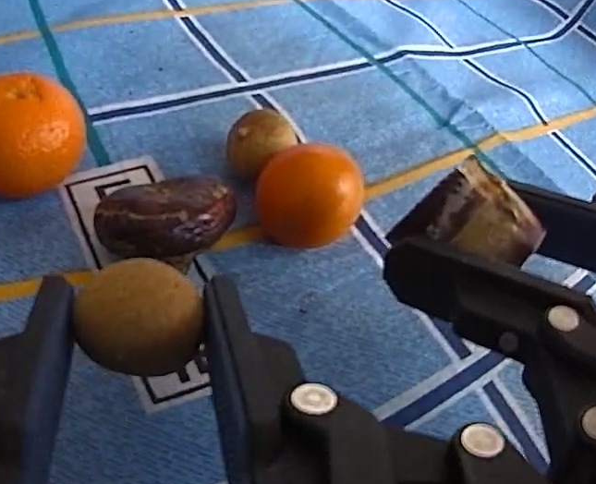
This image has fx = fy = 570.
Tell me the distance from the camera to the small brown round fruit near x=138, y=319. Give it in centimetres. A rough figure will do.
Around 11 centimetres
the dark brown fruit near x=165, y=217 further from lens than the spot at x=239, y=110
No
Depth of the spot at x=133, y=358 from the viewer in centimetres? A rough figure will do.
Around 11 centimetres
